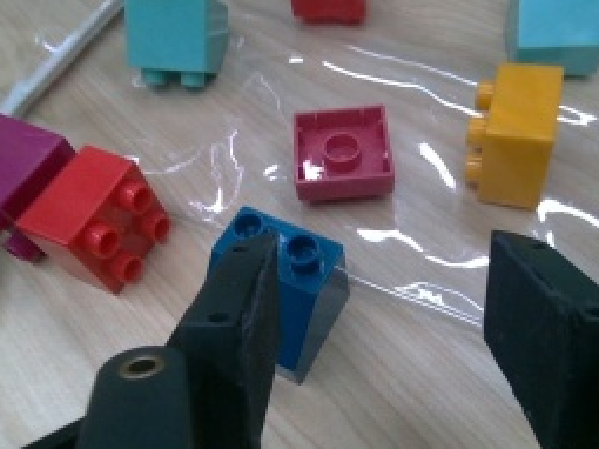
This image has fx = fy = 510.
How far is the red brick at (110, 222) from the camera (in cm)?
15.1
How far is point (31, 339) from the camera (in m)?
0.155
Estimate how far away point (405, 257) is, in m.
0.161
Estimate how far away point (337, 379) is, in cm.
14.3
